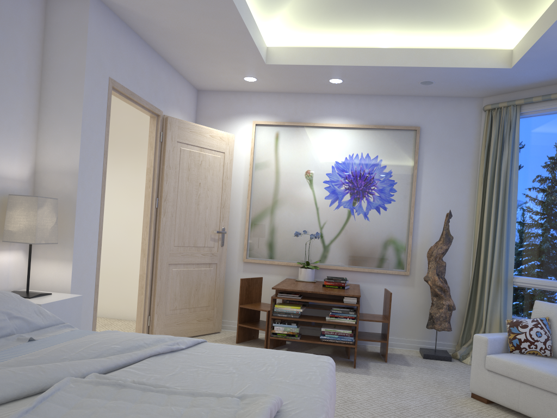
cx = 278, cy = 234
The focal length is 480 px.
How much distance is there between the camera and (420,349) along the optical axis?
182 inches

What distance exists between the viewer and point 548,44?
3.34 m

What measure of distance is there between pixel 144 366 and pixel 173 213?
8.68 feet

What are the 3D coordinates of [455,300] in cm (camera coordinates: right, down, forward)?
(172, 64, 470)

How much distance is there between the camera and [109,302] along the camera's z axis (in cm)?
525

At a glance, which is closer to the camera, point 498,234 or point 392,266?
point 498,234

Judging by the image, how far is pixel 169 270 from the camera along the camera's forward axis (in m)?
4.36

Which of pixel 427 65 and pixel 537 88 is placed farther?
pixel 537 88

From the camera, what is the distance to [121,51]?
3451 mm

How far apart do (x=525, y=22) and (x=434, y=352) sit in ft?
9.41

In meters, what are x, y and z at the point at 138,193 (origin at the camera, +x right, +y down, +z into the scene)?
(-1.51, -0.45, 5.20)

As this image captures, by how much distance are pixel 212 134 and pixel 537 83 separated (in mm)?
2923

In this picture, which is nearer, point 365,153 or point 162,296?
point 162,296

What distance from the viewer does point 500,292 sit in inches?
173

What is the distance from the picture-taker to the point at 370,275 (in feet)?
15.8

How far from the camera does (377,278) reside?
4809 mm

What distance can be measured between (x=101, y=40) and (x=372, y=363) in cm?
325

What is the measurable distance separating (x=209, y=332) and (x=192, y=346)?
8.42 ft

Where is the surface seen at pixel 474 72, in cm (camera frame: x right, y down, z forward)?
(162, -134, 399)

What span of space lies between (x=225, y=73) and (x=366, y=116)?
146 cm

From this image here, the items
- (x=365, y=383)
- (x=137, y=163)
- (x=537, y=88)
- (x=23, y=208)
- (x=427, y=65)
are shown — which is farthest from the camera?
(x=137, y=163)

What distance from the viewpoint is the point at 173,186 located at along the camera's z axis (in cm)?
433

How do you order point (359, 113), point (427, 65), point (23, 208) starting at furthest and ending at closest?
point (359, 113), point (427, 65), point (23, 208)
